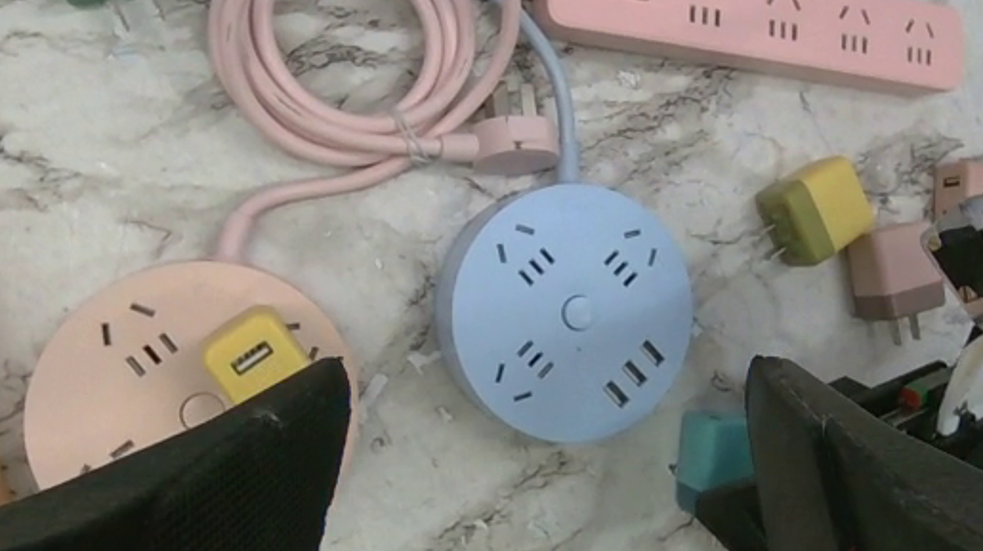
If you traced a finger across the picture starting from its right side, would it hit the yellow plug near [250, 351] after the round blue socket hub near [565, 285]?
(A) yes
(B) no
(A) yes
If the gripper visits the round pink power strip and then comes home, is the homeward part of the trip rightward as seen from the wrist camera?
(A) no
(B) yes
(B) yes
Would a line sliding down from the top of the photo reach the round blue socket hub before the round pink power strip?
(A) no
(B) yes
(B) yes
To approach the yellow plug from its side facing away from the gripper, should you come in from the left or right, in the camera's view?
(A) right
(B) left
(B) left
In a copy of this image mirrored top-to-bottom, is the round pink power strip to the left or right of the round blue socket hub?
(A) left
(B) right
(A) left
